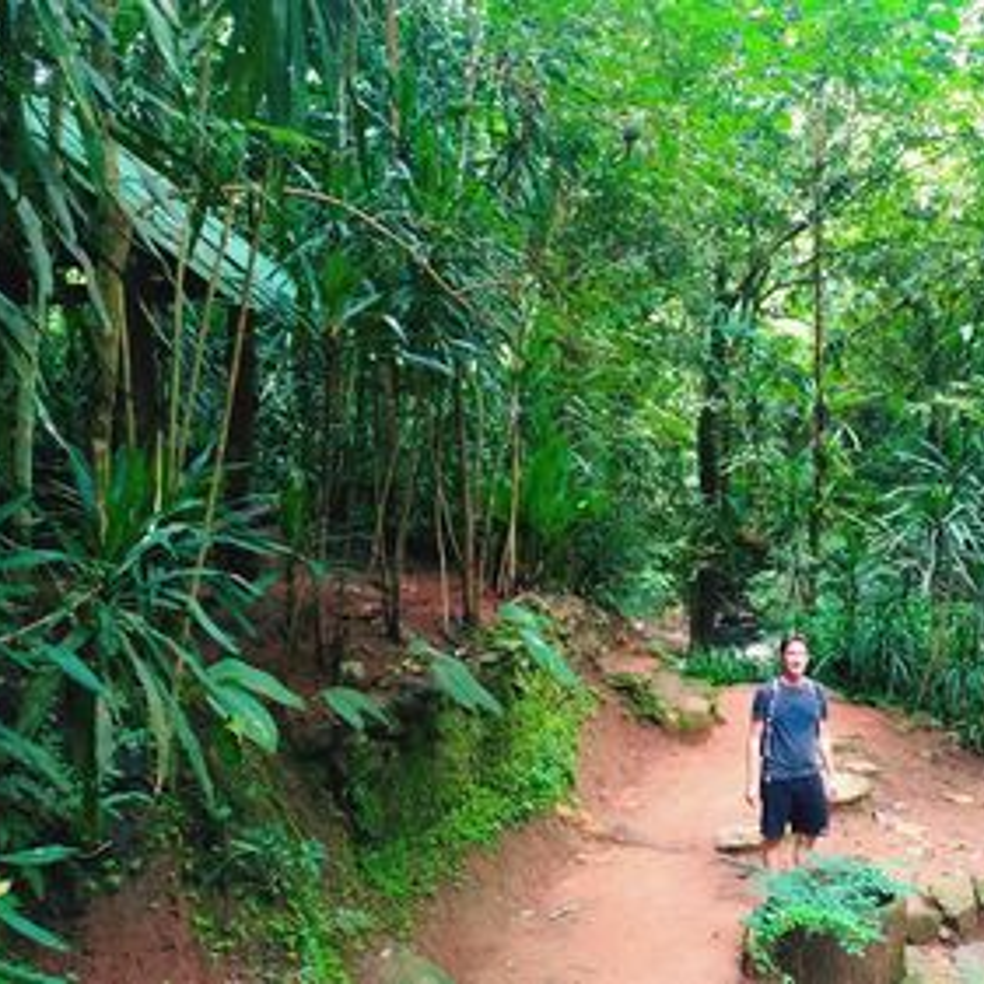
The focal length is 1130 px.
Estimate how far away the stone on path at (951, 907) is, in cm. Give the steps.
Edges: (955, 875), (955, 932)
Real size ≈ 25.4 cm
Size in pixels = 932 − 875 = 57 px
Depth = focal length × real size ÷ size in pixels = 1130 × 25.4 ÷ 57 = 503.5 cm
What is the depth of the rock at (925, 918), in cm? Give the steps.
Edges: (916, 893), (916, 945)
Real size ≈ 22.0 cm
Size in pixels = 945 − 893 = 52 px
Depth = focal length × real size ÷ size in pixels = 1130 × 22.0 ÷ 52 = 478.1 cm
